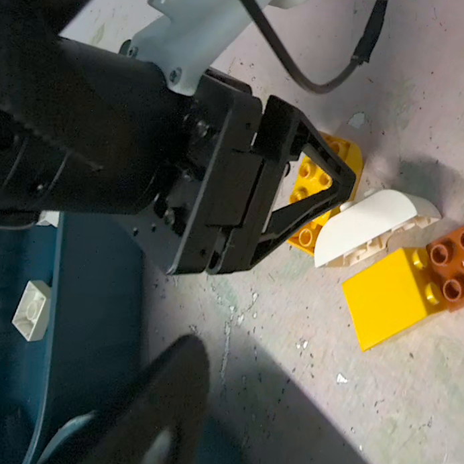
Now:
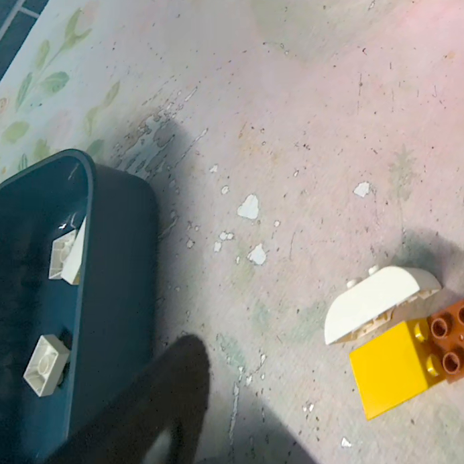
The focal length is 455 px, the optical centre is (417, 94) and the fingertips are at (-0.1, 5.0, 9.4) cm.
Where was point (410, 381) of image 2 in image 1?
[408, 310]
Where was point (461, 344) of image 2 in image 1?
[463, 271]
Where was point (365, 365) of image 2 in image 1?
[360, 296]
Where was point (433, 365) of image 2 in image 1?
[433, 292]
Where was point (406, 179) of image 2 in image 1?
[403, 107]
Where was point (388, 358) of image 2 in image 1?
[384, 288]
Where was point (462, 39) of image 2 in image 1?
out of view
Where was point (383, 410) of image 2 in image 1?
[379, 341]
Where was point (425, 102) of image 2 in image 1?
[424, 26]
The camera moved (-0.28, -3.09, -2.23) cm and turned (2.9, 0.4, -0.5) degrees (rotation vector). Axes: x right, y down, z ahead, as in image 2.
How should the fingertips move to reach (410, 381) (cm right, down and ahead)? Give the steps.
In image 1: (408, 310)
Lens distortion: small, but non-square pixels can throw off triangulation
Depth by eye: about 23.1 cm
Right of the camera: about -0.4 cm
Down from the camera: about 13.6 cm
From the fingertips = (right, down, depth) - fingertips = (-0.4, 13.6, 23.1) - (-0.1, 5.0, 9.4) = (-0.3, 8.6, 13.7) cm
Between the fingers? no
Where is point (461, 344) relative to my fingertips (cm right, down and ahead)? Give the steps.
In image 1: (463, 271)
Lens distortion: small, but non-square pixels can throw off triangulation
Depth by eye: about 23.8 cm
Right of the camera: about 2.3 cm
Down from the camera: about 12.2 cm
From the fingertips = (right, down, depth) - fingertips = (2.3, 12.2, 23.8) - (-0.1, 5.0, 9.4) = (2.4, 7.2, 14.4) cm
Between the fingers? no
